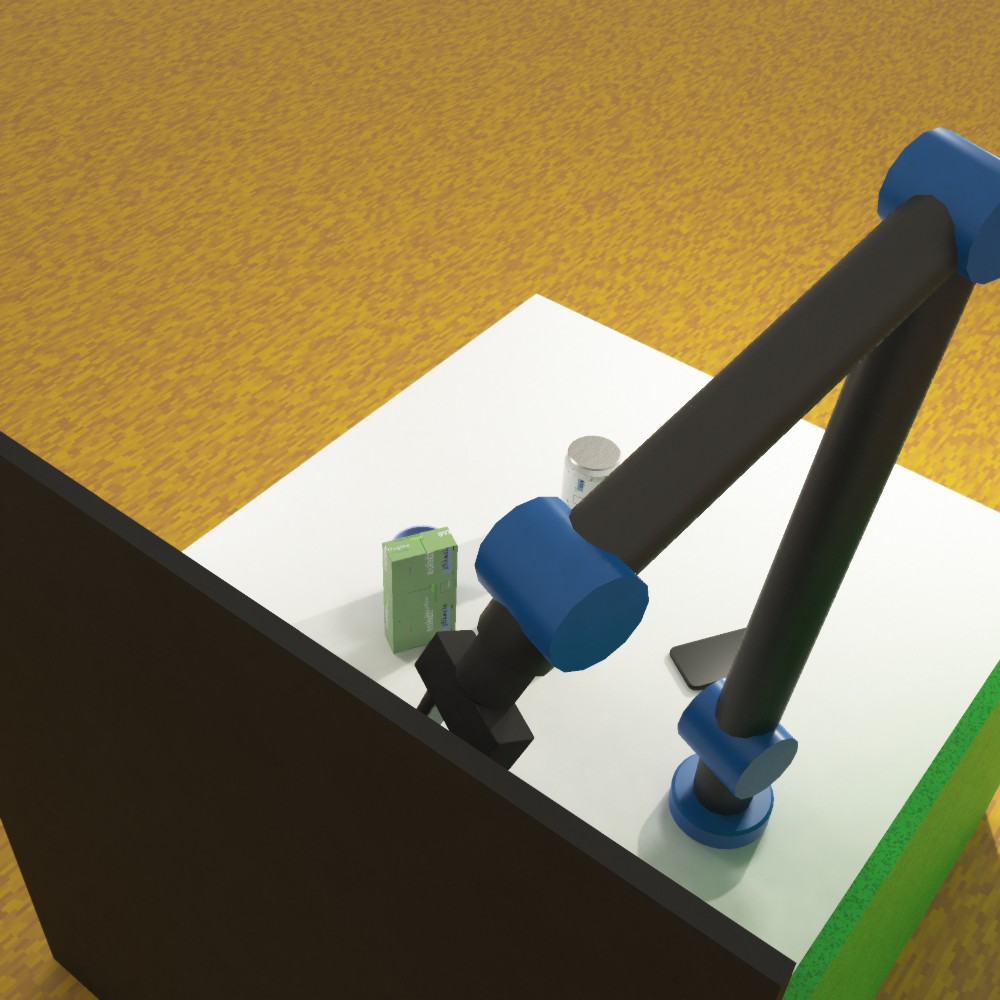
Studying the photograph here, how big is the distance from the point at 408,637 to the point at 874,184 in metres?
2.79

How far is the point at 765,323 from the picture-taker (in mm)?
3459

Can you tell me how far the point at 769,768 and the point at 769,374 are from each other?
61.5 centimetres

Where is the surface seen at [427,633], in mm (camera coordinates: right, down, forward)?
(-96, 176, 1772)

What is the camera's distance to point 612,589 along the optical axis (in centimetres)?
98.0

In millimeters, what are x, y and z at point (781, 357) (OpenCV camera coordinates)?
(219, -111, 1045)

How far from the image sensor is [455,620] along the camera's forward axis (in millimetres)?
1776

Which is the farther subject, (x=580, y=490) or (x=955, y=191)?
(x=580, y=490)

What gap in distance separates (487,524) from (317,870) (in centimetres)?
80.9

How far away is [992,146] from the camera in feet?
13.78

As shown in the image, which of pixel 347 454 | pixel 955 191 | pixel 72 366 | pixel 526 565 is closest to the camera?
pixel 526 565

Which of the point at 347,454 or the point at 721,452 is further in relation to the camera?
the point at 347,454

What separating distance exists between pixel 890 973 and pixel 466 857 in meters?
1.41

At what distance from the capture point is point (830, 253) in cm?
371.3

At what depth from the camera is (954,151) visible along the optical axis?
3.590 ft

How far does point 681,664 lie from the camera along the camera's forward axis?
1771mm

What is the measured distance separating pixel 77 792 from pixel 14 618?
289 mm

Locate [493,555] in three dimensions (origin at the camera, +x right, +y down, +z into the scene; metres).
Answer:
(-0.005, 0.042, 1.018)

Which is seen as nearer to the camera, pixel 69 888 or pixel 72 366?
pixel 69 888

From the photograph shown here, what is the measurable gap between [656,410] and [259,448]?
1.17 metres

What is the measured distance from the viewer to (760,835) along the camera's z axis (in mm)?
1589

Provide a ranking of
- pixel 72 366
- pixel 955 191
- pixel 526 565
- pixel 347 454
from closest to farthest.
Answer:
pixel 526 565 → pixel 955 191 → pixel 347 454 → pixel 72 366

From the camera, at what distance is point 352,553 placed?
190.5cm
